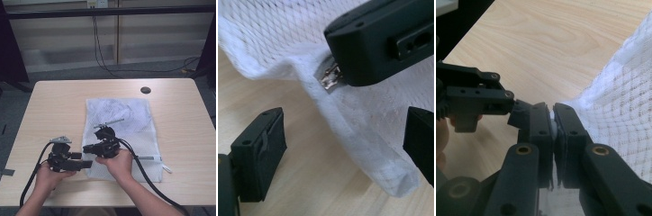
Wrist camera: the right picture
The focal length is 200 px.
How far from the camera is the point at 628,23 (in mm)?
195

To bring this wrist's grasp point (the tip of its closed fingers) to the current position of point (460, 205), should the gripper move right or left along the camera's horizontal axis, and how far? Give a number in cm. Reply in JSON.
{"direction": "left", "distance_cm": 2.7}

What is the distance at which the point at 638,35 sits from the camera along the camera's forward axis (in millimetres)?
145

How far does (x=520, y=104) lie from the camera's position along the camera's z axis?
6.19 inches

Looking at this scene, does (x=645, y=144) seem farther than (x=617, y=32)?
No

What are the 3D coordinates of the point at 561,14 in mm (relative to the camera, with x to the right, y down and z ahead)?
(22, -117, 245)

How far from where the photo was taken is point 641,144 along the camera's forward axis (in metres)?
0.143

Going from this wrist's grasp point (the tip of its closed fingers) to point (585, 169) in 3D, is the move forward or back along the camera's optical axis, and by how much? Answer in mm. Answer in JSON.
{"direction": "back", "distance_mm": 31}

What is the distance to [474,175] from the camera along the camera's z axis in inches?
8.13

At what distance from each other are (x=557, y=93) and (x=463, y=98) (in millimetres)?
101

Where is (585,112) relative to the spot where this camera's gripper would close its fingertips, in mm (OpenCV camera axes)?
(33, -5, 54)

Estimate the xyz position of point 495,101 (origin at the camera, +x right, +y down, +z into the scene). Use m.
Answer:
(-0.037, -0.005, 0.146)

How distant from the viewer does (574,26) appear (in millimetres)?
226

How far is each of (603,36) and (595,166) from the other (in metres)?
0.165

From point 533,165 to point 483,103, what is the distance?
0.087 m

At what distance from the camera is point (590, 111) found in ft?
0.544

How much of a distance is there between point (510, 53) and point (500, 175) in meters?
0.218

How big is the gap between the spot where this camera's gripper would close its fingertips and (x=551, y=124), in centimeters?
0.9

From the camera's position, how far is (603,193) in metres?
0.065

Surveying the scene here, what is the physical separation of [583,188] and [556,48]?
17.2cm

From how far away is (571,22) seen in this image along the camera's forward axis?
23.1cm

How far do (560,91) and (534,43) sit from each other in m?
0.085

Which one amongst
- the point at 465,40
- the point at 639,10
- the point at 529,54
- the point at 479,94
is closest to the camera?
the point at 479,94

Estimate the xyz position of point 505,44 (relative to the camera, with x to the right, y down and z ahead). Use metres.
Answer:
(-0.054, -0.090, 0.273)

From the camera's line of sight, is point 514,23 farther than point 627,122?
Yes

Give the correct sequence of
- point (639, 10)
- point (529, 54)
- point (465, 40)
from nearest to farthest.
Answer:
point (639, 10)
point (529, 54)
point (465, 40)

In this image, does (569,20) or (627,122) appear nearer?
(627,122)
